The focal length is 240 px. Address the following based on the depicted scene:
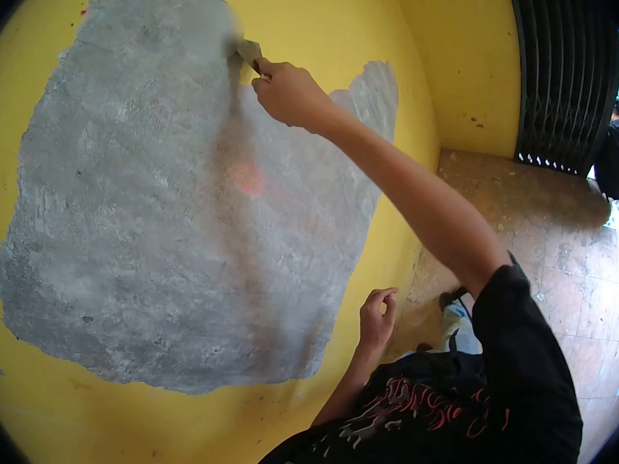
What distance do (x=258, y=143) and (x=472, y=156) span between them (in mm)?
1829

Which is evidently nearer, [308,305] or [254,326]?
[254,326]

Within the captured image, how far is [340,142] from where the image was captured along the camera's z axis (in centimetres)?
22.9

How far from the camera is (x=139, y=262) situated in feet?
0.757

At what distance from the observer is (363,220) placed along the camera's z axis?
0.678m

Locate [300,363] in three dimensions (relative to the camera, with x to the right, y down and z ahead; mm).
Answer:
(-24, 345, 553)

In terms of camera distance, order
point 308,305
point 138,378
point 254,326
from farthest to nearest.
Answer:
point 308,305
point 254,326
point 138,378

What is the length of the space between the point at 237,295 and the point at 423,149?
1.841 m

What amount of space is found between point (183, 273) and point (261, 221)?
15.1 cm

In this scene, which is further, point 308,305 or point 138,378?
point 308,305

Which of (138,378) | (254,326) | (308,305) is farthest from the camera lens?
(308,305)

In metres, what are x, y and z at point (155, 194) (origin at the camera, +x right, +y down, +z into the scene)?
(-0.182, -0.043, 0.237)

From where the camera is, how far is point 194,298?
0.301 m

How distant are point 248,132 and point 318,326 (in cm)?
48.7

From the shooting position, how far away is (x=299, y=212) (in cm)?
45.6

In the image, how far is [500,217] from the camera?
127.4 cm

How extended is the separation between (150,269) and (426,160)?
1.964 m

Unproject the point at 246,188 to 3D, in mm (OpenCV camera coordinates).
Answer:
(-95, -65, 343)

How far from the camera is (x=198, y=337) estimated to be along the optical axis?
310 mm

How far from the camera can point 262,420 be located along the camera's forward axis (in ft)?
1.516

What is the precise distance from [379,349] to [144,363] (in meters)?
0.412

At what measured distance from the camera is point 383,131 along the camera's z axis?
28.59 inches
